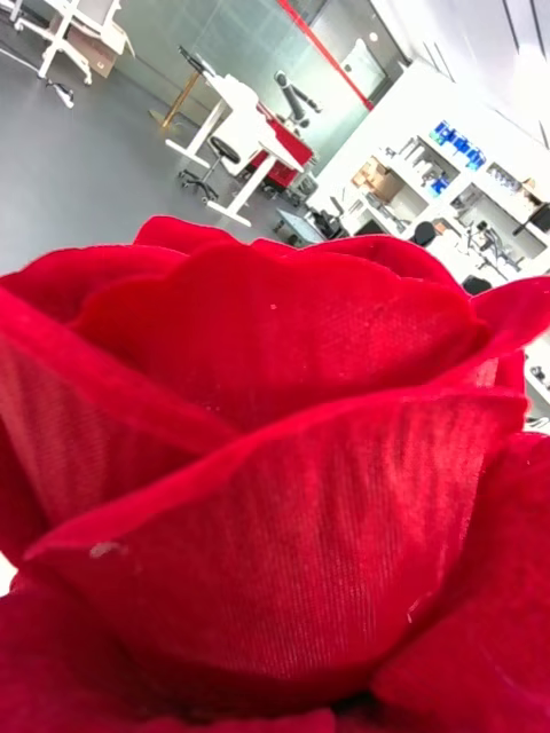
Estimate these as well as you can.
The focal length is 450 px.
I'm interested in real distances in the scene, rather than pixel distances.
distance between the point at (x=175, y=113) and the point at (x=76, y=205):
3.10 metres
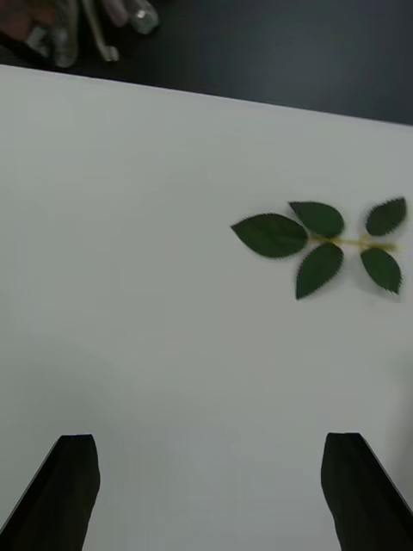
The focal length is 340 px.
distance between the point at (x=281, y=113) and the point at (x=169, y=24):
1.36 metres
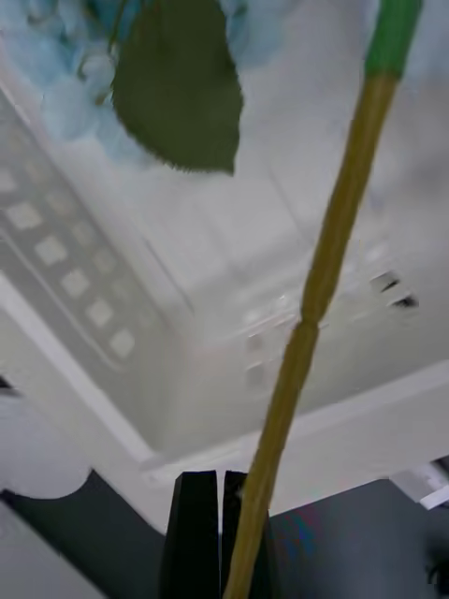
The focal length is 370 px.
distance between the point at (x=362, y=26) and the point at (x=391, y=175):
0.09 metres
